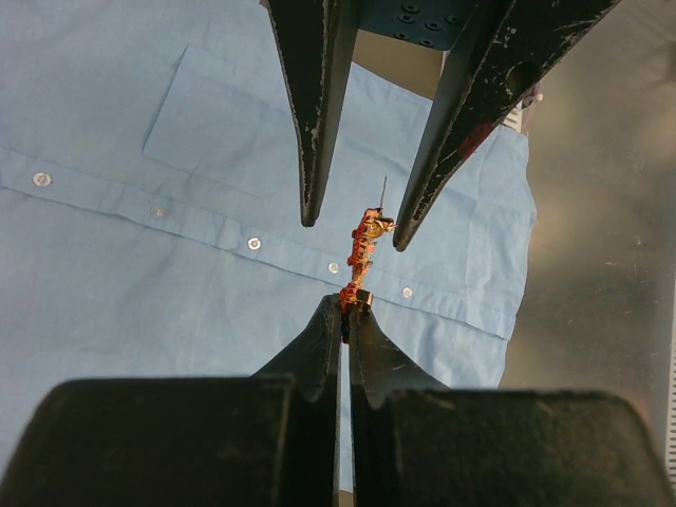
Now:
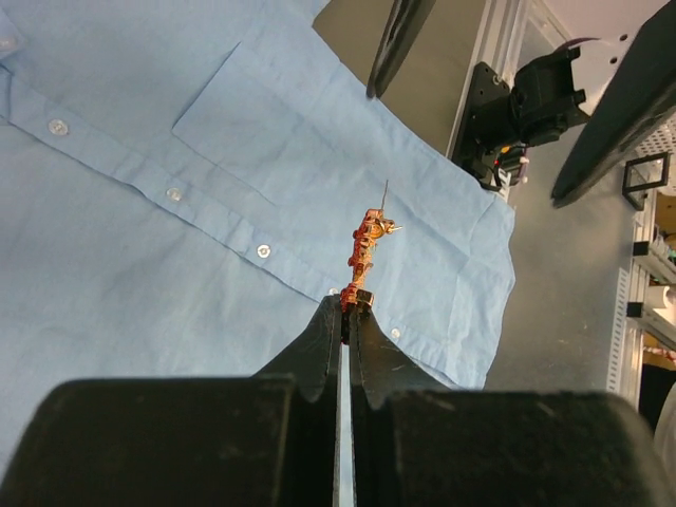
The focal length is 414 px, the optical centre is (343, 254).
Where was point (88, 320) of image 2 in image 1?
[110, 337]
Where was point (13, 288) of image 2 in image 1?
[43, 324]
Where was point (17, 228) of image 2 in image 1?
[33, 274]
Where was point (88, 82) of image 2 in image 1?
[56, 130]
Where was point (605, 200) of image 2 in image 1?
[655, 91]
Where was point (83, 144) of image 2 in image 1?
[67, 187]
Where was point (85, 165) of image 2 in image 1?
[73, 206]
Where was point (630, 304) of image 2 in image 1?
out of view
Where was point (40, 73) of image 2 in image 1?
[14, 134]
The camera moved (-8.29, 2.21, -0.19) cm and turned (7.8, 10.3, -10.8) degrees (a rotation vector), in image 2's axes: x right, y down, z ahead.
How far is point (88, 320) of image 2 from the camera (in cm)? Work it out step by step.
In image 1: (110, 337)
Lens distortion: small
Corrected for the turn = (110, 337) rotated by (-7.8, -10.3, 10.8) degrees = (-31, 352)
Disparity in x = -31 - 88 = -119 px
Pixels from centre = -31 - 343 = -374 px
Depth = (focal length · move right - pixels from centre · move ahead) / disparity = (414 · (-8.29) - (-374) · (-0.19)) / (-119) = (-3432.06 - 71.06) / (-119) = -3503.12 / (-119) = 29.4 cm
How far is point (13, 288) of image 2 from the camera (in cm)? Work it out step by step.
In image 1: (43, 324)
Lens distortion: small
Corrected for the turn = (43, 324) rotated by (-7.8, -10.3, 10.8) degrees = (-116, 323)
Disparity in x = -116 - 13 = -129 px
Pixels from centre = -116 - 343 = -459 px
Depth = (focal length · move right - pixels from centre · move ahead) / disparity = (414 · (-8.29) - (-459) · (-0.19)) / (-129) = (-3432.06 - 87.21) / (-129) = -3519.27 / (-129) = 27.3 cm
